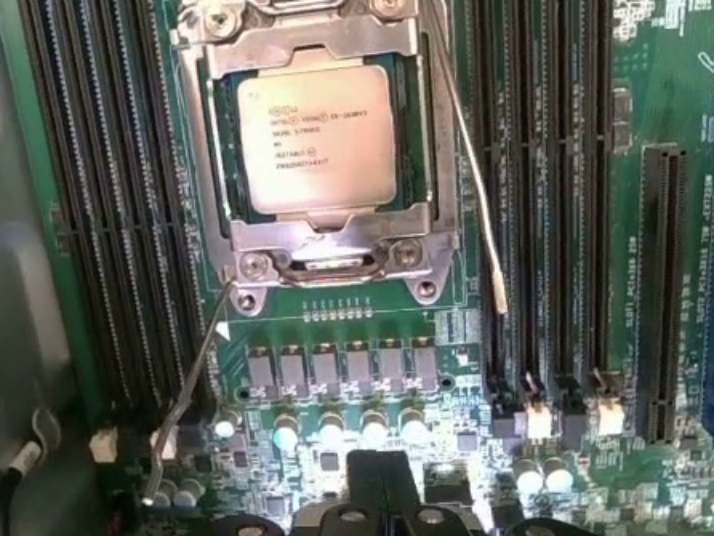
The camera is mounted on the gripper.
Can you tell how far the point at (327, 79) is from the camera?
~173 mm

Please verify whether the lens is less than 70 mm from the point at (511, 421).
nope

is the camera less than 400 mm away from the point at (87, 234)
yep

